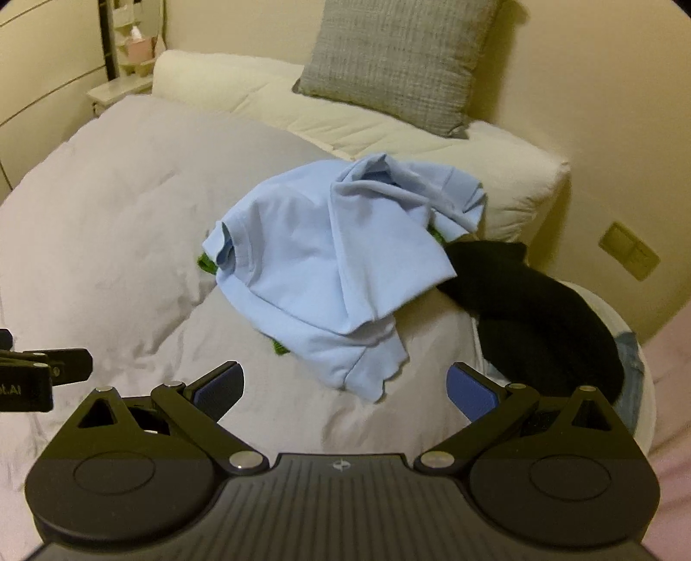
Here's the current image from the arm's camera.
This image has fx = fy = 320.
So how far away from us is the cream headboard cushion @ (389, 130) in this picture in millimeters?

575 mm.

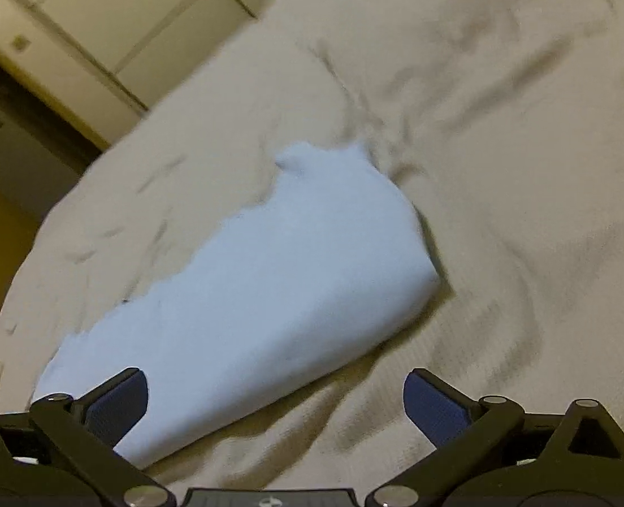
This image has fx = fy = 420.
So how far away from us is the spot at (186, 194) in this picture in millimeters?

545 mm.

